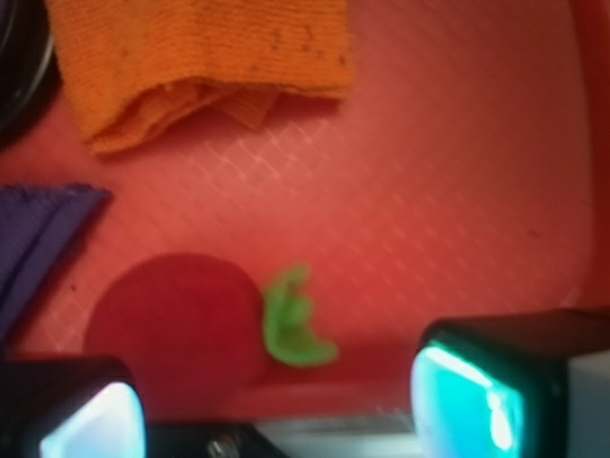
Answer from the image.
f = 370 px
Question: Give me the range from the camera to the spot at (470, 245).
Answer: The depth is 135 millimetres.

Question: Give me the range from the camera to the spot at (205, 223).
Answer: The depth is 124 millimetres.

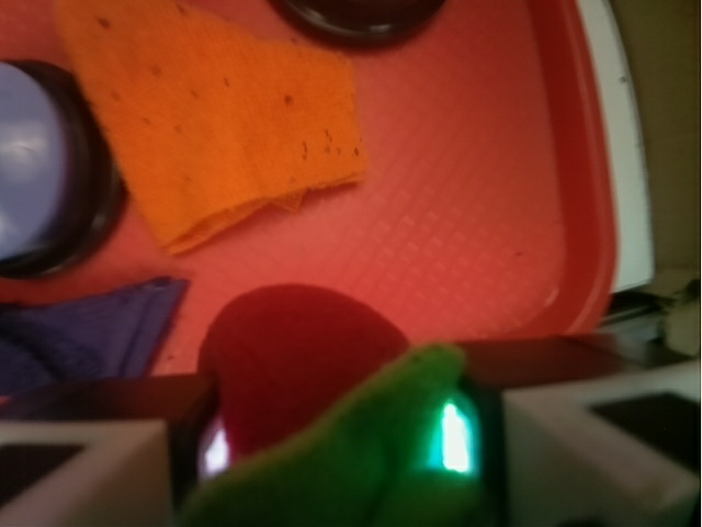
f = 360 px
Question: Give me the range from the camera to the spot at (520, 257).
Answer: The depth is 171 millimetres.

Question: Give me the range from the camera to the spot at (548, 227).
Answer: The depth is 172 millimetres.

